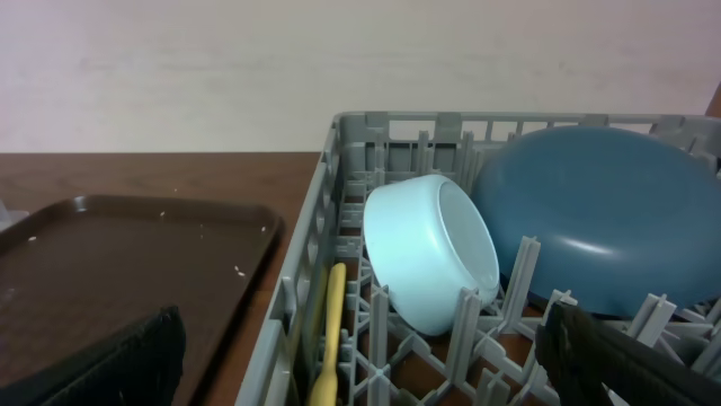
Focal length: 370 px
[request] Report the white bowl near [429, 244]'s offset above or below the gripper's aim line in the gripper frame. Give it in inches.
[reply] The up/down move of the end effector in its own frame that lines it up with the white bowl near [429, 244] is 1.8 in down.
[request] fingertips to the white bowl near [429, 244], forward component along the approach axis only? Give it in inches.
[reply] The white bowl near [429, 244]: 4.7 in.
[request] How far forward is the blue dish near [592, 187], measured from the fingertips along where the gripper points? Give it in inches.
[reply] Around 7.7 in to go.
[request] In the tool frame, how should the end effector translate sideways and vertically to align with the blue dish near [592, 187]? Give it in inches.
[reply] Aligning the claw with the blue dish near [592, 187] in gripper coordinates takes 7.2 in right and 1.5 in down.
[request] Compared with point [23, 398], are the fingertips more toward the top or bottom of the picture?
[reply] The fingertips are closer to the top edge than point [23, 398].
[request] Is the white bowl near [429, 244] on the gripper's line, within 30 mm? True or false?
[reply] False
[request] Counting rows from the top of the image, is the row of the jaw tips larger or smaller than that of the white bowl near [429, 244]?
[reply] The row number is larger for the jaw tips.
